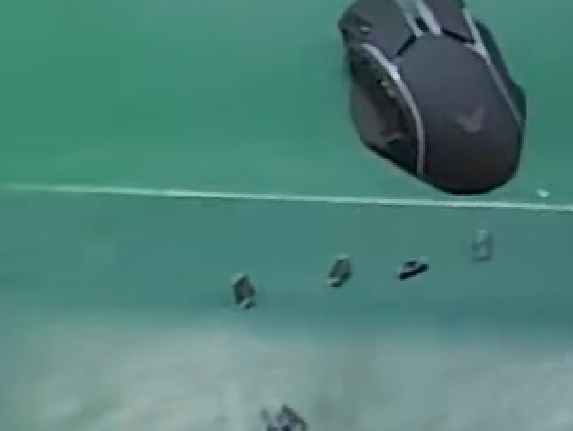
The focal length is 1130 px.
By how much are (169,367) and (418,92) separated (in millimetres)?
160

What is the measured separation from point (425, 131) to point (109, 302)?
0.159m

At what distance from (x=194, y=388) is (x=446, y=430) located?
0.103m

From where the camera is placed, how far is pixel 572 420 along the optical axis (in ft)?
1.467

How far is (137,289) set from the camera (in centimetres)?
51.4

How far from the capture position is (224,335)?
48.5 cm

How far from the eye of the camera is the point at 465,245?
0.495 m

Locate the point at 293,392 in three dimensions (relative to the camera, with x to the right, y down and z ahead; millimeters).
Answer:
(3, 71, 468)

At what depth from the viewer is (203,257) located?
517mm

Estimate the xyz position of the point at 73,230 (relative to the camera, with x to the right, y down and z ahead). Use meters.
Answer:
(-0.101, 0.007, 0.550)

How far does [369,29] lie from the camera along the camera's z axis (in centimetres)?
53.3

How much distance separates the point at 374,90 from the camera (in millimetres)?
523

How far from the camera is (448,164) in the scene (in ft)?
1.654

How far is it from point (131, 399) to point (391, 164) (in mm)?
156

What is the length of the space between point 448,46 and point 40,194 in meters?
0.214

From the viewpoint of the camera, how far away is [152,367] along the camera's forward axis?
19.01 inches

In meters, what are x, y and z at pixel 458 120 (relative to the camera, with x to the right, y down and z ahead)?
(0.076, -0.042, 0.497)
